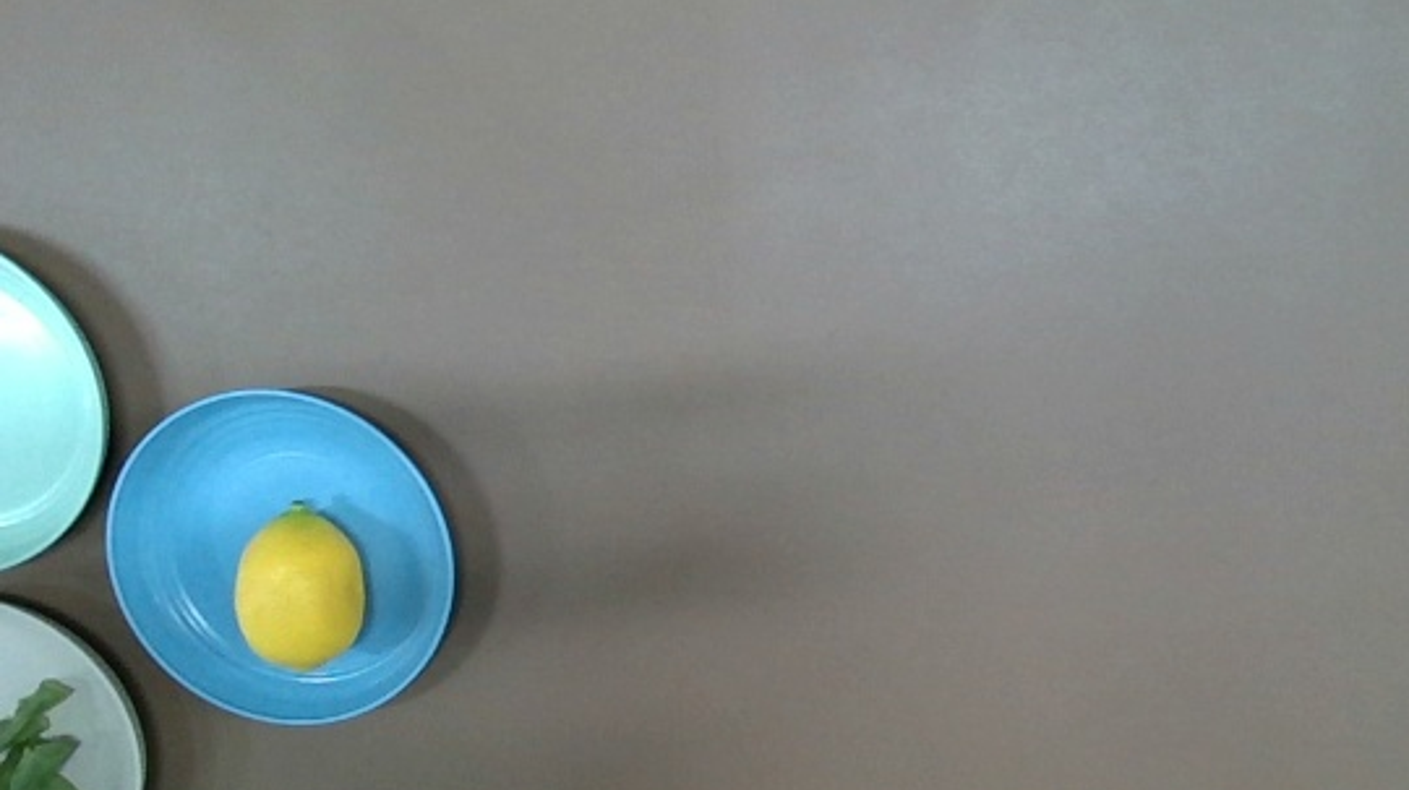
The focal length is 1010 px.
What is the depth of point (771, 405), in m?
0.57
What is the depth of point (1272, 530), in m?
0.58
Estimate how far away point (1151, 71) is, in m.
0.53
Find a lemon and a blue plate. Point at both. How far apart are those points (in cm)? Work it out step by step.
Lemon: pixel (298, 567), depth ≈ 53.5 cm
Blue plate: pixel (223, 462), depth ≈ 57.5 cm
Offset across the image ≈ 8.5 cm
Depth offset = 57.5 − 53.5 = 4.0 cm
Straight-line distance = √(offset across the image² + depth offset²) = √(8.5² + 4.0²) = 9.4 cm
